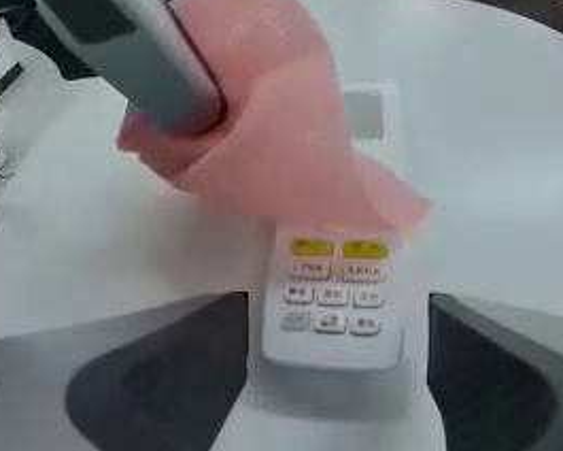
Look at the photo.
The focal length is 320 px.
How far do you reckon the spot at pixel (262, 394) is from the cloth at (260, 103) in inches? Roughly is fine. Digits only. 4
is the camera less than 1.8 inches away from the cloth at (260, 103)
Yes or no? no
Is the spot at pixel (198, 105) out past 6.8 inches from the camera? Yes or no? no
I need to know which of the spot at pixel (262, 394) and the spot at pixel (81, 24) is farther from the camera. spot at pixel (262, 394)
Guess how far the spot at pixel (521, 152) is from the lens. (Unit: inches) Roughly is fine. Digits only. 6
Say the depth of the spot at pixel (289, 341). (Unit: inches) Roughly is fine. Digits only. 4
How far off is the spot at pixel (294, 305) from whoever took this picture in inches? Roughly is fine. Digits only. 4
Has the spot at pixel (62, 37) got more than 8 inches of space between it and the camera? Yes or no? no
